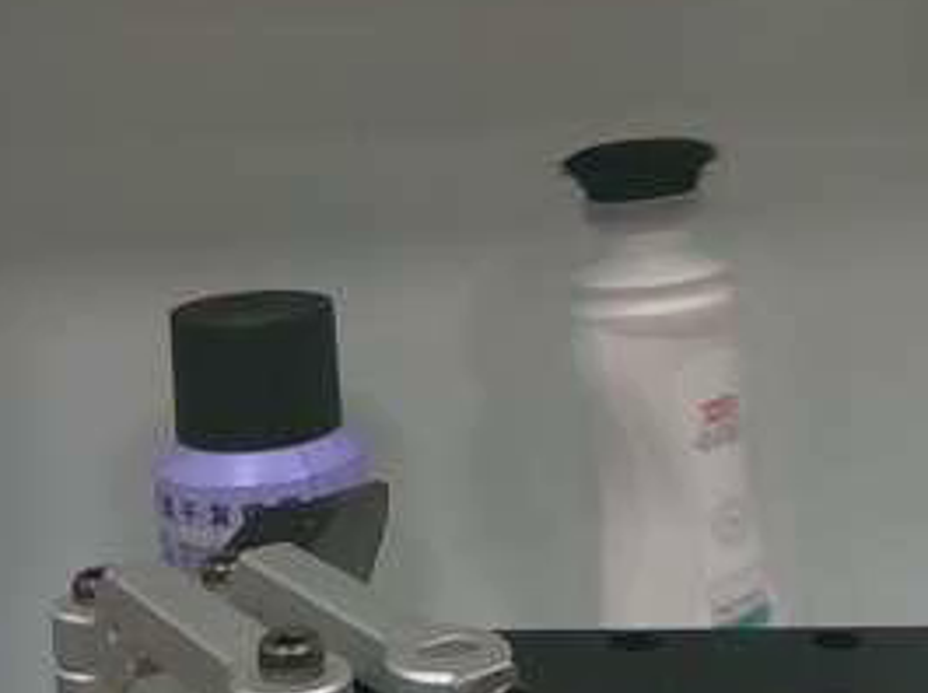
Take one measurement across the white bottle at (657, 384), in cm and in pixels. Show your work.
Physical span ≈ 3.4 cm
Edges: (593, 392), (739, 376)
Apparent span = √((739 - 593)² + (392 - 376)²) = 147 px
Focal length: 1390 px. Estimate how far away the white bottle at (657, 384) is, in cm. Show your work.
Depth = focal length · physical span / apparent span = 1390 · 3.4 / 147 = 32.1 cm
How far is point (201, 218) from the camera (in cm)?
34.1
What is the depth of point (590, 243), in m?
0.362
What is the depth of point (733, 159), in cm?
36.9
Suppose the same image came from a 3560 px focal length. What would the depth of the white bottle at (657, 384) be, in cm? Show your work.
Depth = focal length · physical span / apparent span = 3560 · 3.4 / 147 = 82.3 cm
